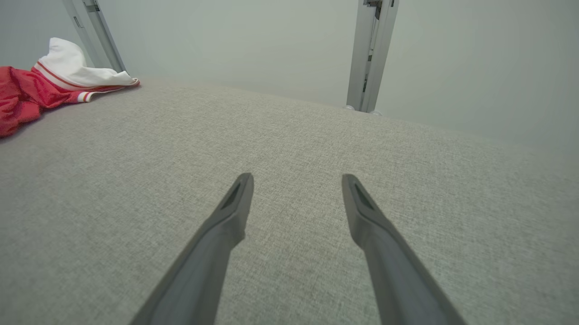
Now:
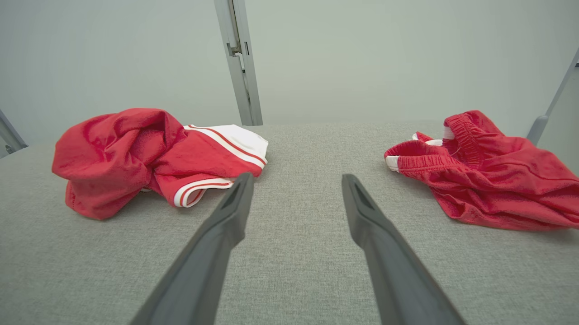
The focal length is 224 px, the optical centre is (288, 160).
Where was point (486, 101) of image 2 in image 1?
out of view
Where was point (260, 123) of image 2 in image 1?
[372, 107]
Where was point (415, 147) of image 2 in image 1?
out of view
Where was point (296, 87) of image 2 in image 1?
[449, 68]
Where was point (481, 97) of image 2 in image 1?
out of view
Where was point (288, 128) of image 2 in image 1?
[462, 143]
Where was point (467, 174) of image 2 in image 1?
out of view
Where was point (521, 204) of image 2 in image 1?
out of view
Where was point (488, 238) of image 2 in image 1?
out of view
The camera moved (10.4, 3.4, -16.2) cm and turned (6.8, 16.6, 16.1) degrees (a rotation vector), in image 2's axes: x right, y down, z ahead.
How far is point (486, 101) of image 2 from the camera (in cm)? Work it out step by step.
Match in image 1: out of view, so can't triangulate
Estimated depth ≈ 69.2 cm
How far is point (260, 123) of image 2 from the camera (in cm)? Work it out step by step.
Match in image 1: (372, 107)
Lens distortion: small
Corrected for the turn = (372, 107) rotated by (-6.8, -16.6, -16.1) degrees = (290, 126)
Shift in x = 290 − 260 = 30 px
Pixels from centre = 290 − 288 = 2 px
Depth = (focal length × move right − pixels from centre × move ahead) / shift = (224 × 10.4 − 2 × (-16.2)) / 30 = (2329.6 − (-32.4)) / 30 = 2362 / 30 = 78.7 cm
